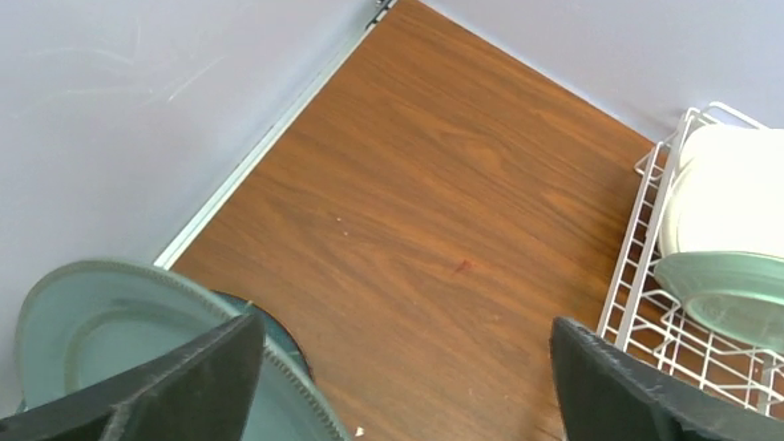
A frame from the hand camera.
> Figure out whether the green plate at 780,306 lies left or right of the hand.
Right.
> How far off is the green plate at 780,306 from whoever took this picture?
38.0 cm.
